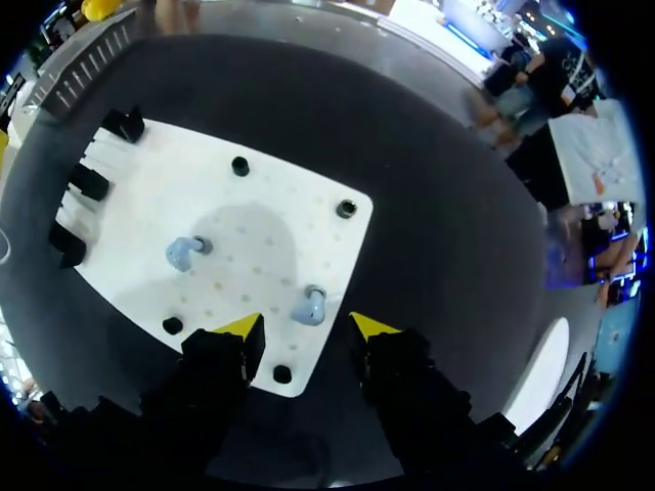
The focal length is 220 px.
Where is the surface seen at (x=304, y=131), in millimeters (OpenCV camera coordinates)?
(-8, -88, 163)

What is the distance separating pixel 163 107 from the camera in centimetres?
14.6

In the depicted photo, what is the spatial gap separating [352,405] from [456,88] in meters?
2.323

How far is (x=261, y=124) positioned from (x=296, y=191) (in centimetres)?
7.0

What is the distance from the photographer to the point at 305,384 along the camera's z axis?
127 mm

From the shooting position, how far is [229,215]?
0.138 metres

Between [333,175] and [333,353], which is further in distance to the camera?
[333,175]

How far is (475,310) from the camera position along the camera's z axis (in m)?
0.160

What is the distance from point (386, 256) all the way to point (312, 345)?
8.3 cm

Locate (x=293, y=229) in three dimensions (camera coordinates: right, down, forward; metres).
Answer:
(-0.014, -0.006, 0.143)

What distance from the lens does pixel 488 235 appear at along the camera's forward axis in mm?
177

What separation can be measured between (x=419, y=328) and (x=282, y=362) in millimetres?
108

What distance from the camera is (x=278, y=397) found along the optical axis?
0.410 ft

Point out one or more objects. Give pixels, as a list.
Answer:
- small pale blue earbud (310, 305)

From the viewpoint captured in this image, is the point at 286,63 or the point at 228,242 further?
the point at 286,63

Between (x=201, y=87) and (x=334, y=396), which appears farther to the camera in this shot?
(x=201, y=87)

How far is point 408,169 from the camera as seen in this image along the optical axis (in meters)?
0.172

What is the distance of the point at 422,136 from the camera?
0.601ft
